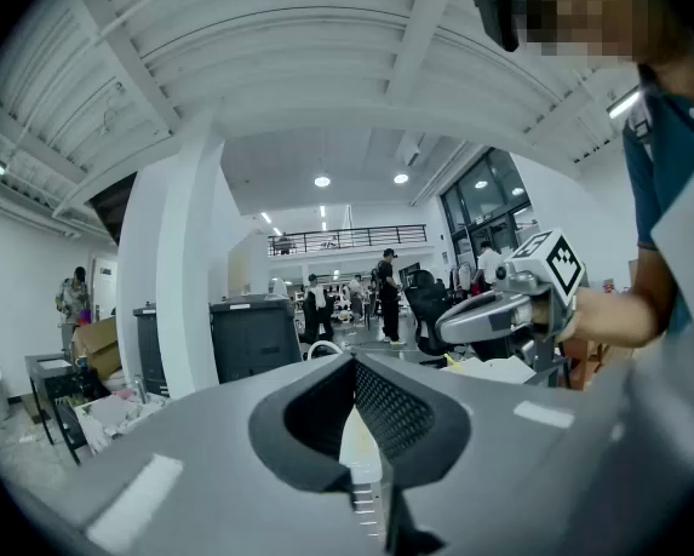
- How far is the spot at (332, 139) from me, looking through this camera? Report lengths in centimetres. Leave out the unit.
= 402.9
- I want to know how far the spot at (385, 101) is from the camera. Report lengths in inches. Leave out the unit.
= 41.0
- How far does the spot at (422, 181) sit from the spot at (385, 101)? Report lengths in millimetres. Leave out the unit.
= 5852
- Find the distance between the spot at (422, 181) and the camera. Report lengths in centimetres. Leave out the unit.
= 587.9
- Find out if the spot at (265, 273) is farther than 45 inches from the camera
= Yes
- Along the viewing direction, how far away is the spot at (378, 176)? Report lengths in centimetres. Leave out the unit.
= 576.5
